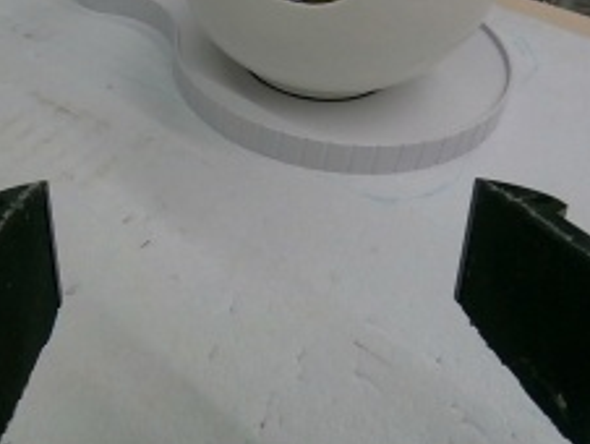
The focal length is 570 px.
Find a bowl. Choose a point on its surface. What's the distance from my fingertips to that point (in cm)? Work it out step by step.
Where the fingertips would meet: at (258, 280), depth ~ 11.2 cm
Bowl: at (338, 40), depth ~ 20.1 cm
Ahead = object depth - fingertip depth = 20.1 - 11.2 = 8.9 cm
Right of the fingertips ~ 3.6 cm
Down from the fingertips ~ -8.0 cm
Straight-line distance = sqrt(ahead**2 + right**2 + down**2) = sqrt(8.9**2 + 3.6**2 + (-8.0)**2) = 12.5 cm
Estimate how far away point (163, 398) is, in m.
0.170
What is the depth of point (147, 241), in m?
0.211
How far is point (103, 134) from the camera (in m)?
0.253
